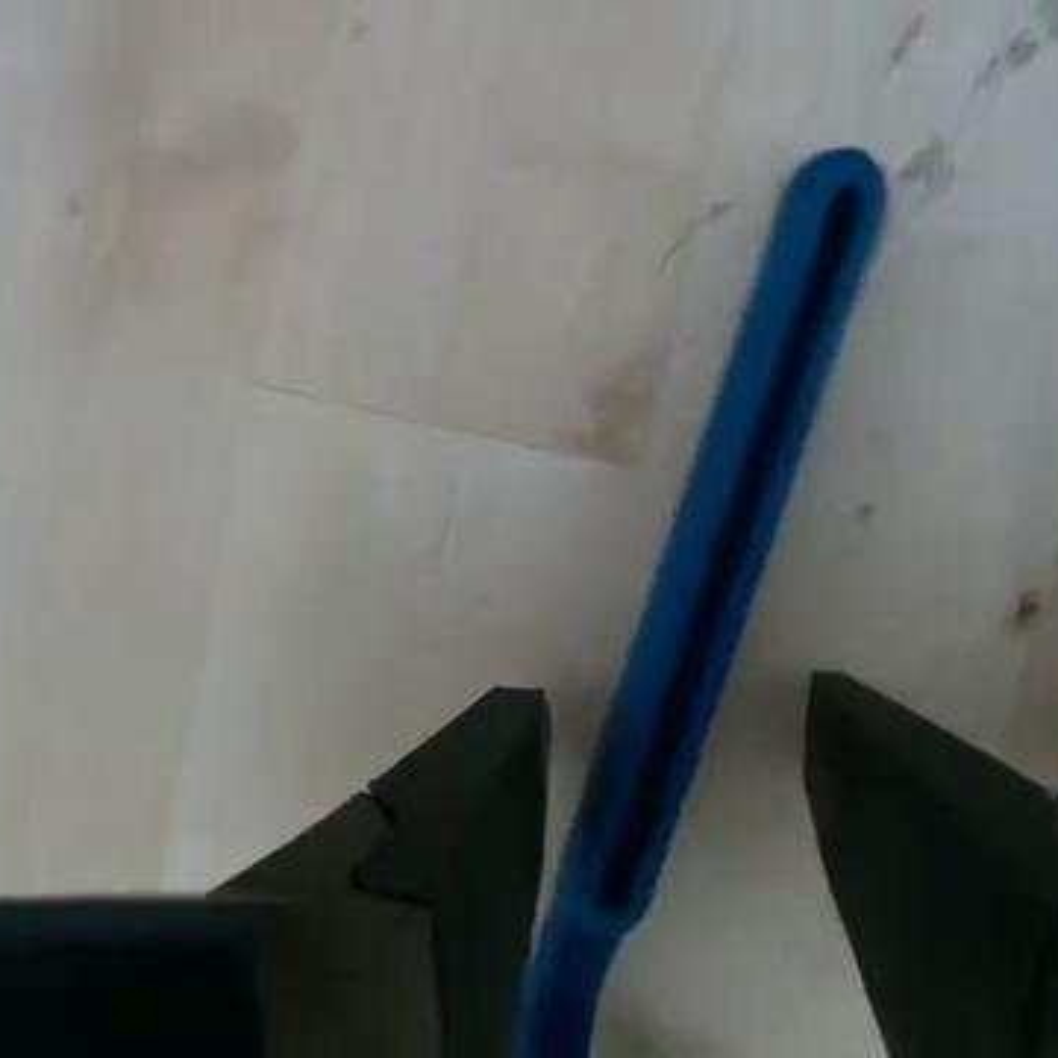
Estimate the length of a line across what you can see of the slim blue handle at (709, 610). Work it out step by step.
Physical span ≈ 1.0 cm
Opposite edges: (650, 591), (745, 622)
Apparent span = √((745 − 650)² + (622 − 591)²) = 100 px
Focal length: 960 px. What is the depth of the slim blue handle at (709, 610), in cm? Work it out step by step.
Depth = focal length × physical span ÷ apparent span = 960 × 1.0 ÷ 100 = 9.6 cm
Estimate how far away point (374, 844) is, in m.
0.07
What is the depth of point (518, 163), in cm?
9.5
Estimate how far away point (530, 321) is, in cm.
9.6
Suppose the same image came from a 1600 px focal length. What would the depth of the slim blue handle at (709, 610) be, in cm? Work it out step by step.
Depth = focal length × physical span ÷ apparent span = 1600 × 1.0 ÷ 100 = 16.0 cm
